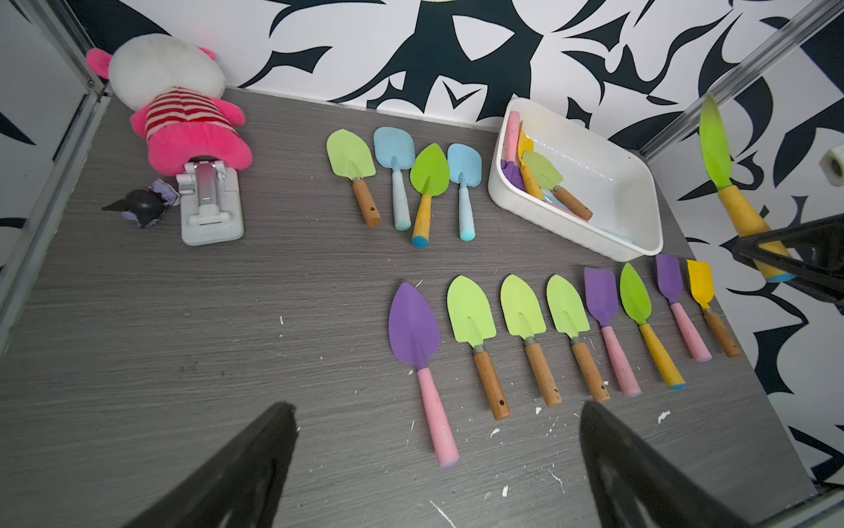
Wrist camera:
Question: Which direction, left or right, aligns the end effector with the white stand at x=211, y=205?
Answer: left

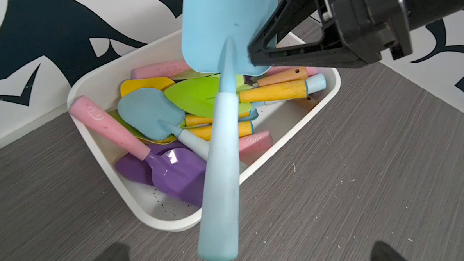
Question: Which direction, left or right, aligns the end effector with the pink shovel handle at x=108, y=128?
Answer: left

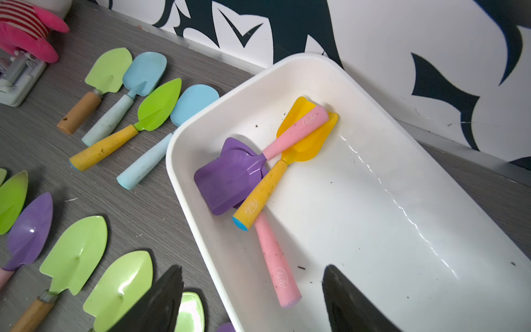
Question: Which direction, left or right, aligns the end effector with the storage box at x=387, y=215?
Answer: right

